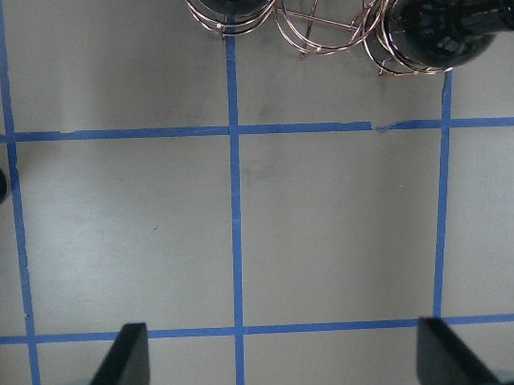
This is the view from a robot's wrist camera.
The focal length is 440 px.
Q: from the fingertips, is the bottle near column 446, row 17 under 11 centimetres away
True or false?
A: False.
